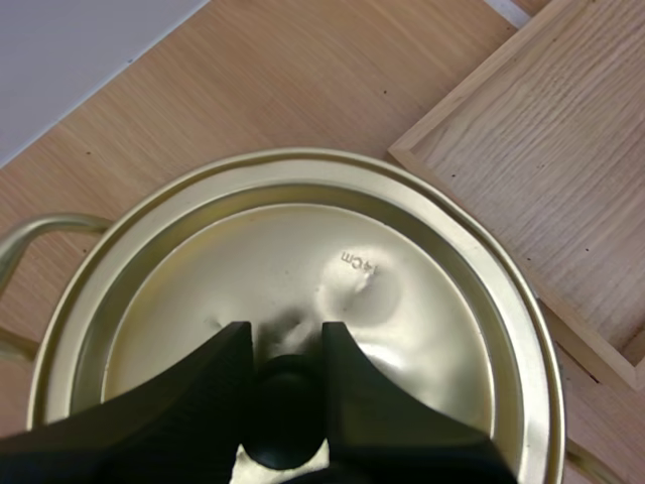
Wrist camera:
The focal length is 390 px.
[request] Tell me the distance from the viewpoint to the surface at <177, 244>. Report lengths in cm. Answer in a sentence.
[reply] The photo places the surface at <177, 244> at a depth of 14.3 cm.
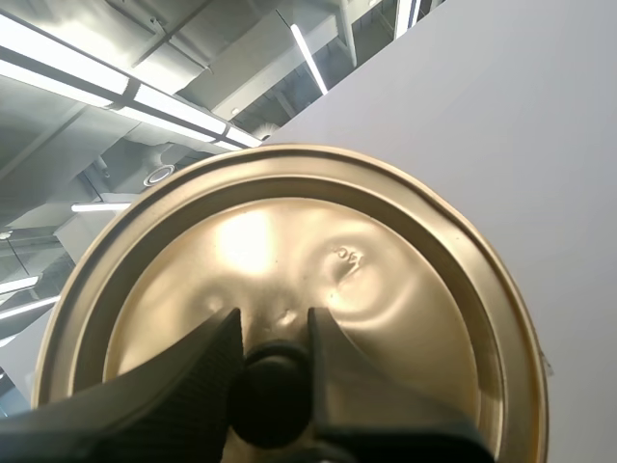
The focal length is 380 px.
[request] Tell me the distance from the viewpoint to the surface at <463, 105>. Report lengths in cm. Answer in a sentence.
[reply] The photo places the surface at <463, 105> at a depth of 28.7 cm.
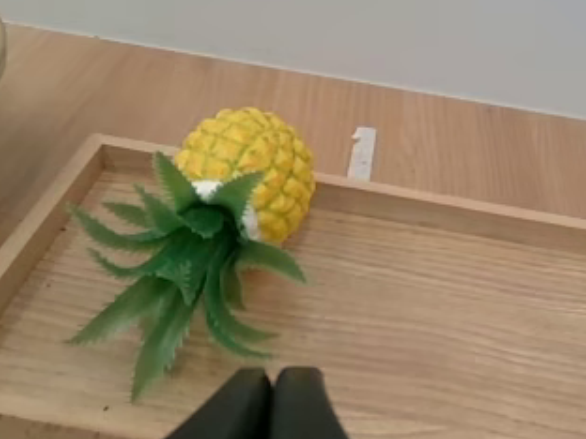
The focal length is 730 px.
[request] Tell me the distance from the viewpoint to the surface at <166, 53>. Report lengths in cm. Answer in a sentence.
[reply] The photo places the surface at <166, 53> at a depth of 48.7 cm.
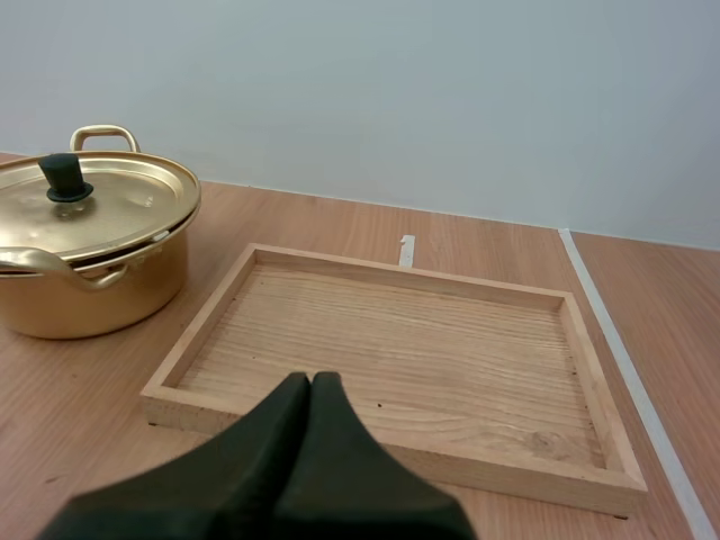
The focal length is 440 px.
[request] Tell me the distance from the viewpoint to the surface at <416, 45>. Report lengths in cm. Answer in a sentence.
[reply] The photo places the surface at <416, 45> at a depth of 38.9 cm.
